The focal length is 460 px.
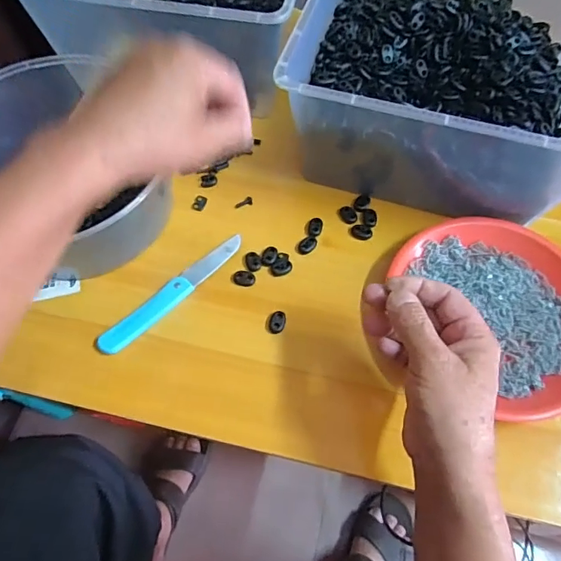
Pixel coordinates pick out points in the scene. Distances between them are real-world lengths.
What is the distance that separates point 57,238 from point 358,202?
1.042 feet

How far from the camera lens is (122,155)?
0.27 metres

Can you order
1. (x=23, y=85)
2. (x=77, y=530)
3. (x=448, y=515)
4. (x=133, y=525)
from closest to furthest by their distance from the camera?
(x=448, y=515) < (x=77, y=530) < (x=23, y=85) < (x=133, y=525)

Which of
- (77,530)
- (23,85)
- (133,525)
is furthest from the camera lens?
(133,525)

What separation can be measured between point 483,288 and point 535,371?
0.09 m

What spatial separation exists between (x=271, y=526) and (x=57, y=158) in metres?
0.74

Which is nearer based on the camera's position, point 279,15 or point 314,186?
point 279,15

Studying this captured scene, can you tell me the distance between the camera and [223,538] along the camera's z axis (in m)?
0.78

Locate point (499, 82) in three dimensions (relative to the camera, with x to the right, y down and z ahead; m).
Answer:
(0.217, -0.197, 0.457)

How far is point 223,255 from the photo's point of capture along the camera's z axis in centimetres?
46.9

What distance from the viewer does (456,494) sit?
0.27 meters

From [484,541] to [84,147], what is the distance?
12.52 inches

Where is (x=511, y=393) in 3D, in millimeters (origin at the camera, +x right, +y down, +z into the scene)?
(199, 97, 396)

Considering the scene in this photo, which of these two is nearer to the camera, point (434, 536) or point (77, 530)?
point (434, 536)

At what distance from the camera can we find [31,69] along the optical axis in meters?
0.48

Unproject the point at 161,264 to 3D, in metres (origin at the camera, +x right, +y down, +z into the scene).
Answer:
(-0.121, -0.017, 0.473)

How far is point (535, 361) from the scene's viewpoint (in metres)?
0.41

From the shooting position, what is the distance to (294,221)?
1.613 feet

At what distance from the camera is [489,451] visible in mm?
278

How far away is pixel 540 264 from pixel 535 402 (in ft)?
0.46

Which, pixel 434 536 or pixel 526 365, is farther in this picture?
pixel 526 365

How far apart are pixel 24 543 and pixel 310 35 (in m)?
0.51

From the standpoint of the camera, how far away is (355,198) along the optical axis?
50.1 centimetres
